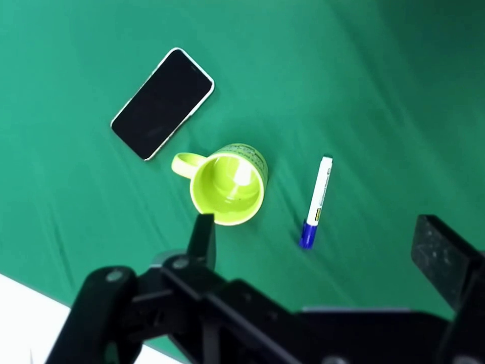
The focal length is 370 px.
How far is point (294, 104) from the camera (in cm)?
48.6
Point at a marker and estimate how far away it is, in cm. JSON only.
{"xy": [309, 229], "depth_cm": 51.4}
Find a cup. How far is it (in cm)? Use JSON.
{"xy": [226, 175], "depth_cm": 51.5}
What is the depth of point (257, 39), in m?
0.472
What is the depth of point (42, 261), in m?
0.592
